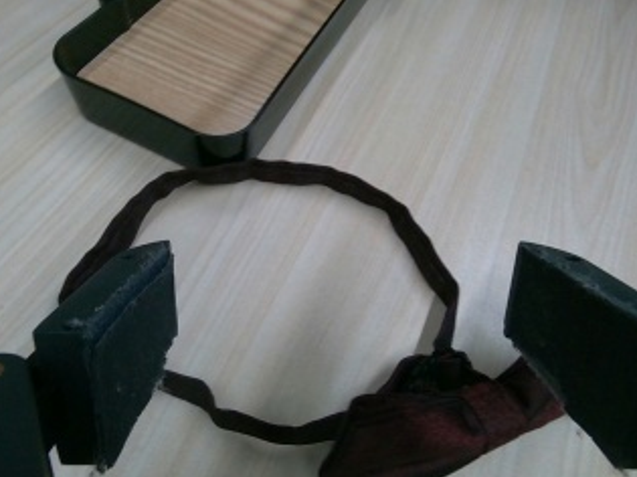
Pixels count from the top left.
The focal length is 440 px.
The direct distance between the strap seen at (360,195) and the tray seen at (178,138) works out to 86 millimetres.
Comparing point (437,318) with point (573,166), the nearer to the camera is point (437,318).
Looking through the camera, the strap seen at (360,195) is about 210 millimetres away.
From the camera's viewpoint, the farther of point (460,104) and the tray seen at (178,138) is point (460,104).
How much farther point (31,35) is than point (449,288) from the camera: 40 millimetres.
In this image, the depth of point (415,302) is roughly 192 millimetres.
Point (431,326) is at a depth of 188 millimetres.
